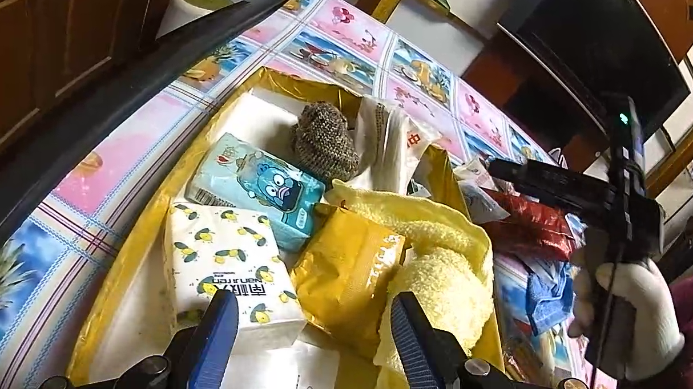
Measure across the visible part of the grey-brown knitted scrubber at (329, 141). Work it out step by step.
Real size: about 3.9 cm
Endpoints: (295, 153), (349, 135)
Size in pixels = sqrt((349 - 295)^2 + (153 - 135)^2) = 57 px
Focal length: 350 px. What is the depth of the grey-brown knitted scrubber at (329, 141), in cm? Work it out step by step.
Distance = focal length * real size / size in pixels = 350 * 3.9 / 57 = 23.9 cm
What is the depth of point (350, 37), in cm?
51.3
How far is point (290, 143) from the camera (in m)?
0.276
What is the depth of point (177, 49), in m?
0.285
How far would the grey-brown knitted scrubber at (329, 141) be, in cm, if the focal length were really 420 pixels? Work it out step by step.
Distance = focal length * real size / size in pixels = 420 * 3.9 / 57 = 28.7 cm
